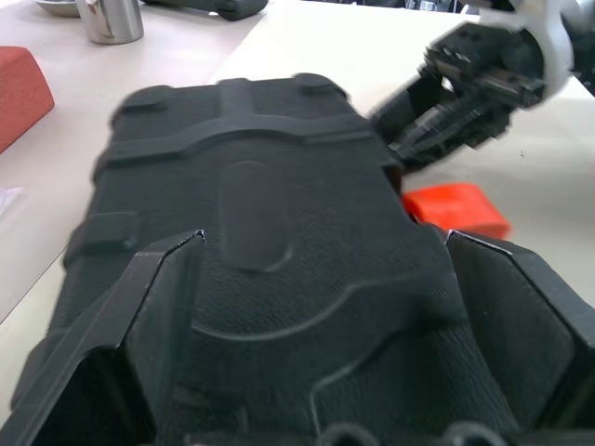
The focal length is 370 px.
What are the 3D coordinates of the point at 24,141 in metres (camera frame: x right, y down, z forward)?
(-0.210, -0.063, 0.277)

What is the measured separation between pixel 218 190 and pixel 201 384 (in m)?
0.080

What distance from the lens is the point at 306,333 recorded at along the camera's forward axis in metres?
0.103

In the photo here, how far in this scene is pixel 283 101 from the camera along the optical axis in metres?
0.210

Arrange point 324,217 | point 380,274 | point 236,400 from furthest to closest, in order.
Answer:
1. point 324,217
2. point 380,274
3. point 236,400

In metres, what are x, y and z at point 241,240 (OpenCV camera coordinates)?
(-0.020, 0.006, 0.130)

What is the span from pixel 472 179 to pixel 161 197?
204 mm

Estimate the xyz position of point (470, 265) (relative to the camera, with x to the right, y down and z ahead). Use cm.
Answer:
(4.3, 1.0, 9.0)

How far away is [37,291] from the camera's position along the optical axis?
7.00 inches

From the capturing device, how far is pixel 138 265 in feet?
0.243

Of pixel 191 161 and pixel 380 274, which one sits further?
pixel 191 161

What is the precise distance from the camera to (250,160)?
6.59 inches

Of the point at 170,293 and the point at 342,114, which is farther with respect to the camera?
the point at 342,114

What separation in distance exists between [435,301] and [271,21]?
0.522m

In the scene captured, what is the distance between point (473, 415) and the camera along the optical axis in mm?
89

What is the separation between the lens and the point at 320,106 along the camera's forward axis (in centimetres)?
20.7

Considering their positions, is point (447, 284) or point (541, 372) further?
point (447, 284)

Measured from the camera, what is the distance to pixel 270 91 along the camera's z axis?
0.723 feet

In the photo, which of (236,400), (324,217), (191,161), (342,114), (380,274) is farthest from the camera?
(342,114)

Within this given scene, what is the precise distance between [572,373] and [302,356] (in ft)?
0.195

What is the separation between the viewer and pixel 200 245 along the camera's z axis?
0.098m

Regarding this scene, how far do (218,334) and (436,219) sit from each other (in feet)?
0.385

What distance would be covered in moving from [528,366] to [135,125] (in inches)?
7.70
